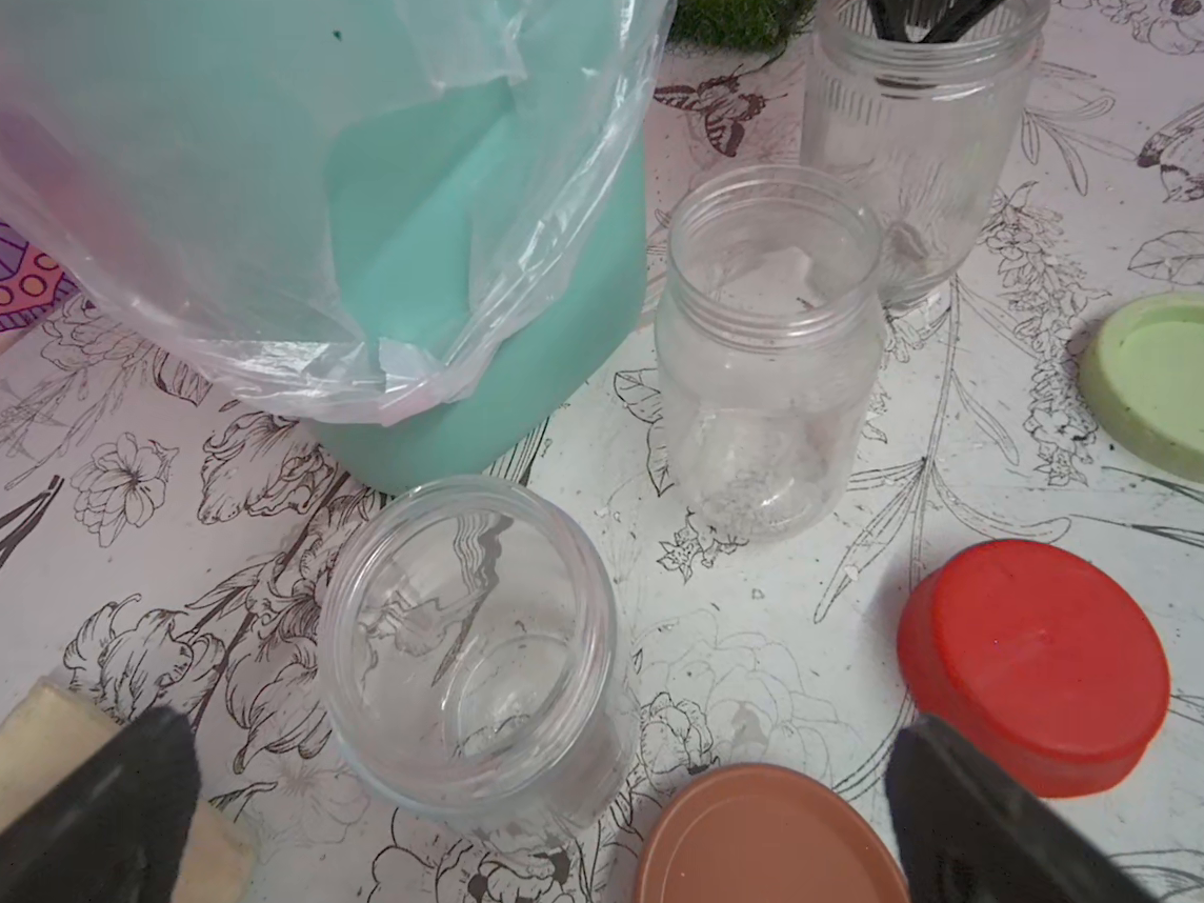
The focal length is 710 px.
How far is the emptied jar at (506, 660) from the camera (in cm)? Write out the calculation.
True span ≈ 7.8 cm
Edge pixels: (322, 692), (620, 642)
Span in the image = sqrt((620 - 322)^2 + (692 - 642)^2) = 302 px
Distance = focal length * true span / span in the image = 710 * 7.8 / 302 = 18.3 cm
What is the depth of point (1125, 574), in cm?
25.8
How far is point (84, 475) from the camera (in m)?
0.38
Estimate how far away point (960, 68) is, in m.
0.26
